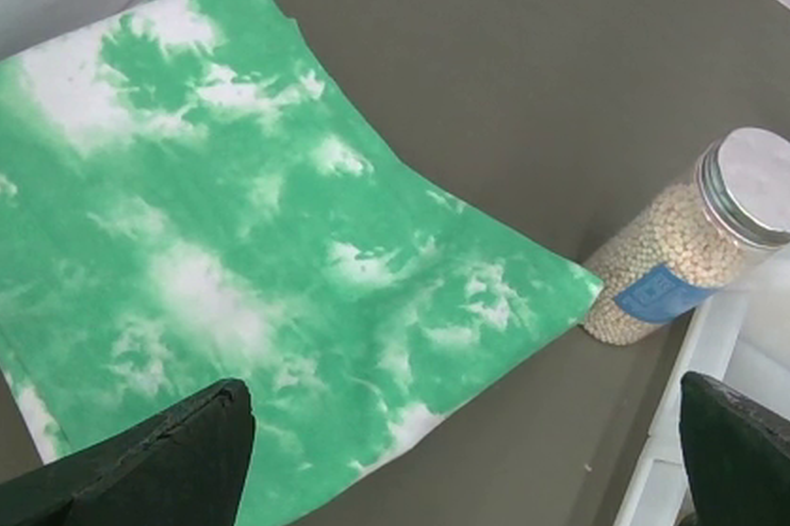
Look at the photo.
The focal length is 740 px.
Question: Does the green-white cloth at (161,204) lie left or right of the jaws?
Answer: left

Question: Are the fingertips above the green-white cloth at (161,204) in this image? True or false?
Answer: false

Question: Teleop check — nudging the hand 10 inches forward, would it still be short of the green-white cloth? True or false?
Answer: false

